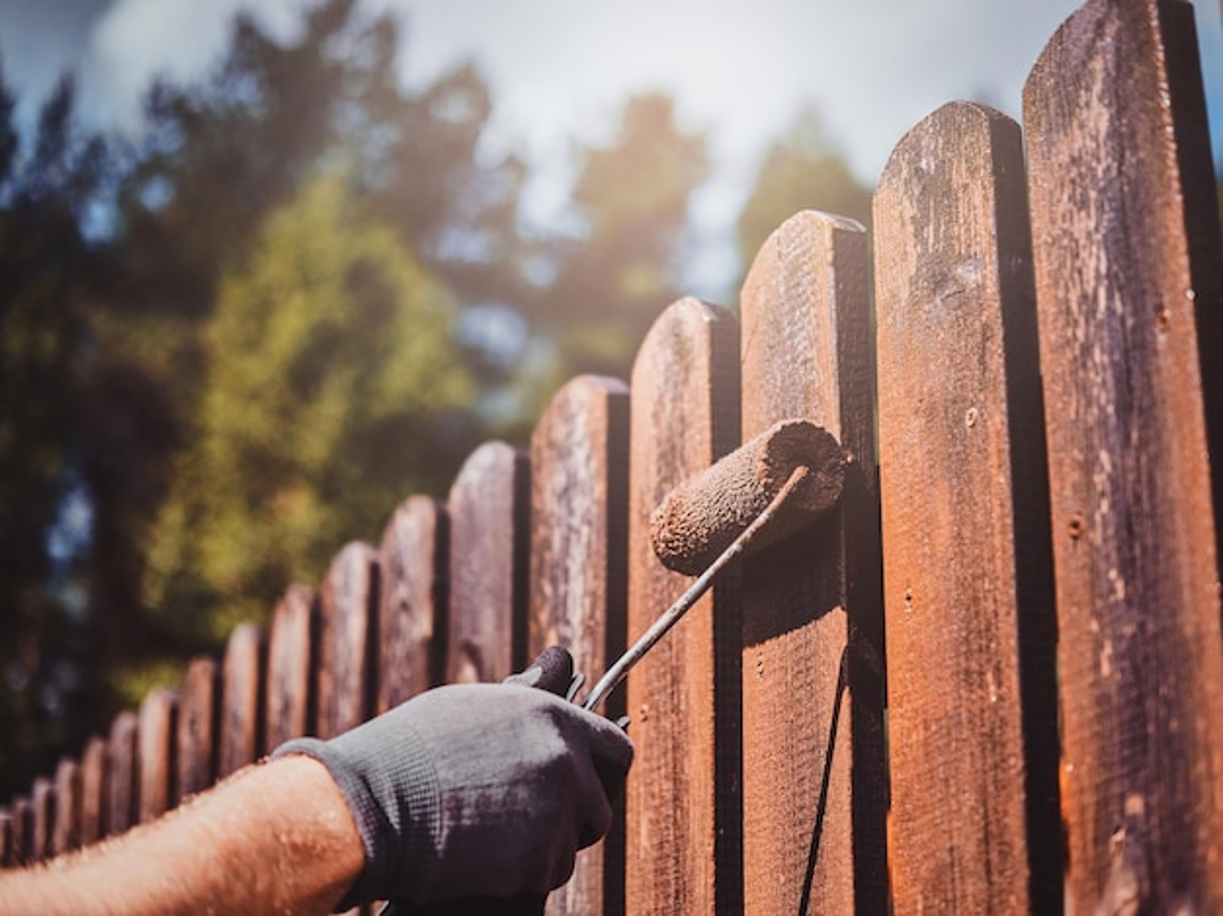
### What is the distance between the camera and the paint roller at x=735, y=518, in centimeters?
Around 113.8cm.

